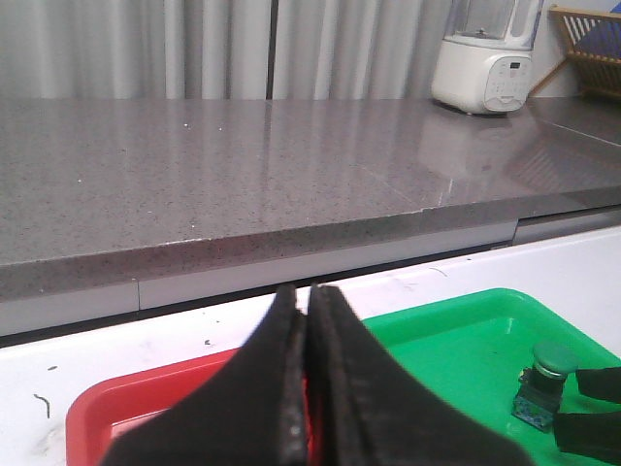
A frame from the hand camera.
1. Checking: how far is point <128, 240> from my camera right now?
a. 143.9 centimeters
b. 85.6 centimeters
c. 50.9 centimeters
c
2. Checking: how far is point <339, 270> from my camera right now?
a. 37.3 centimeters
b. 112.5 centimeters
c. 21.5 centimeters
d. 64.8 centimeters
d
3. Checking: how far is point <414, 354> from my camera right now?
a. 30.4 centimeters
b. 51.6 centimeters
b
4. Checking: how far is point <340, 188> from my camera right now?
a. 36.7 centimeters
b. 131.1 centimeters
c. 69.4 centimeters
c
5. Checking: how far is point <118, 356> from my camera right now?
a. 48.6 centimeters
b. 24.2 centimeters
a
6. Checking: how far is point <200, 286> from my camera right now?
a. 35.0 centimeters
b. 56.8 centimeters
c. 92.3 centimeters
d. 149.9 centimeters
b
